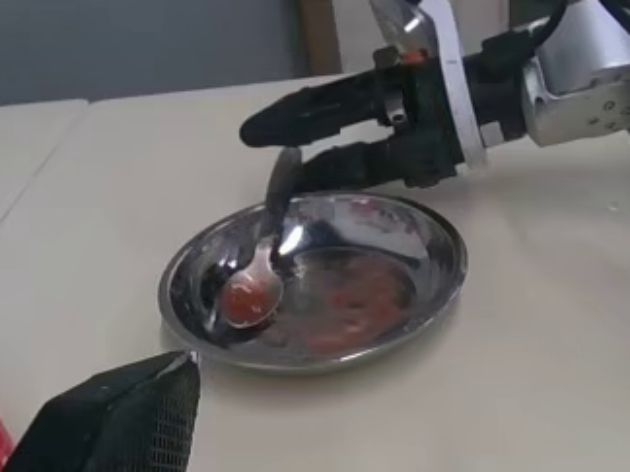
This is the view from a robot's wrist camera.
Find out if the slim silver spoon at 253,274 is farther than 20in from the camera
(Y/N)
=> N
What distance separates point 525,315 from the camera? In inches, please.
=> 13.0in
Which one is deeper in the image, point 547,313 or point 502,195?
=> point 502,195
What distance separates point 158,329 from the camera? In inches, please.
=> 14.3in
